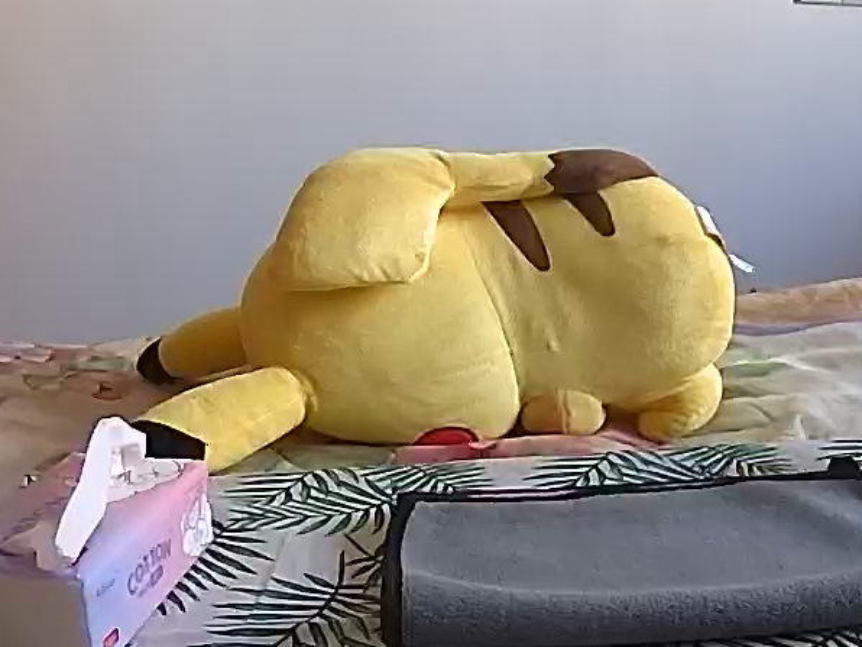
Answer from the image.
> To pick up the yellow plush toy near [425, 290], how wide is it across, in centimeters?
Something like 20.9 centimeters.
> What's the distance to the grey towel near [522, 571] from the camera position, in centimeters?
It's 53.0 centimeters away.
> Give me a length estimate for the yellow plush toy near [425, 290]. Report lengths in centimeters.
43.4 centimeters, roughly.
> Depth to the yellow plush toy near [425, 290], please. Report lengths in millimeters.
It's about 762 millimeters away.
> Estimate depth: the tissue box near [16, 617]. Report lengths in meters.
The depth is 0.455 meters.
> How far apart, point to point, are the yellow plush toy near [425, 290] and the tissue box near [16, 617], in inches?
Around 15.8 inches.
